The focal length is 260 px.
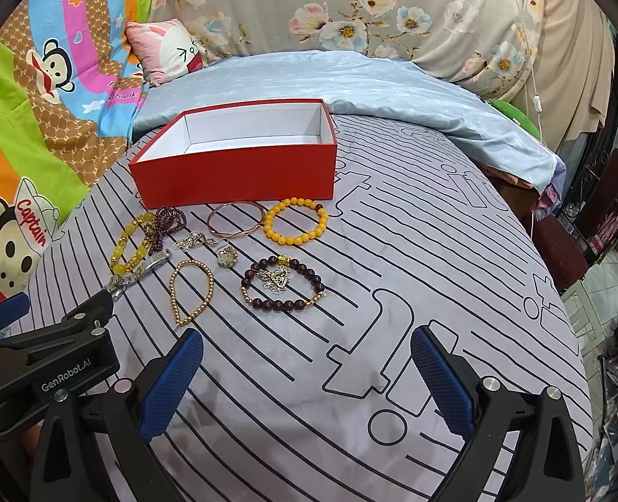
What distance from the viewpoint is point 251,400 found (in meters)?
0.141

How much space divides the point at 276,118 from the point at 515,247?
0.388m

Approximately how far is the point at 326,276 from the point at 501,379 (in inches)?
6.84

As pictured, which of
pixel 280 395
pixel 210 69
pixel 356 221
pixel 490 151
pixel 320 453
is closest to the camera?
pixel 320 453

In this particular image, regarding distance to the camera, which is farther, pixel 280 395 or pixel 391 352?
pixel 391 352

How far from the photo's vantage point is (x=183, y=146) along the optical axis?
1.189 feet

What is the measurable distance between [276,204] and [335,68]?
2.641 ft

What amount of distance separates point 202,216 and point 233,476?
0.242 m

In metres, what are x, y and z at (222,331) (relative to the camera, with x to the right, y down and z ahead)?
(-0.063, 0.059, 0.176)

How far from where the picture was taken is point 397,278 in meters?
0.210

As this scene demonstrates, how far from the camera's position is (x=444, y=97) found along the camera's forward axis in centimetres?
65.2

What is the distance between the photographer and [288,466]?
0.113 meters

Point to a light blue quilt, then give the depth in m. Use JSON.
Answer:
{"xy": [348, 83], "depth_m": 0.587}

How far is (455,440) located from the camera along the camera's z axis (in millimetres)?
118

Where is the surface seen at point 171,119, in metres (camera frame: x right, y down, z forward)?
(-0.297, -0.290, 0.454)

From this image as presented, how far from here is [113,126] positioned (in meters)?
0.418

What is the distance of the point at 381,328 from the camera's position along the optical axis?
179 mm

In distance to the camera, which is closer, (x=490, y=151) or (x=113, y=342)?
(x=113, y=342)
